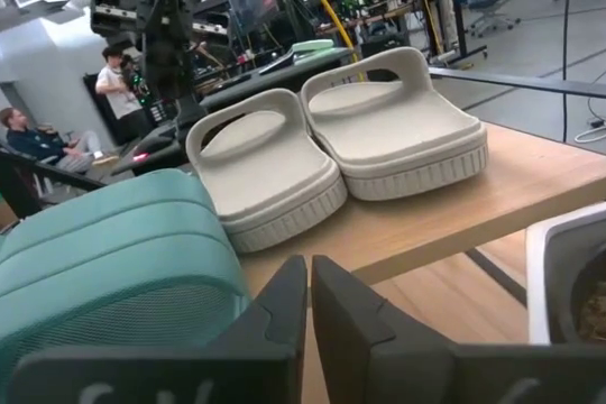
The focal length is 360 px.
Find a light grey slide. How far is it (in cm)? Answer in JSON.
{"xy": [406, 145], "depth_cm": 18.6}
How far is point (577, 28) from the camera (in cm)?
393.8
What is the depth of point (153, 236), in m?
0.14
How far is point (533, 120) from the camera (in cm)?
251.1
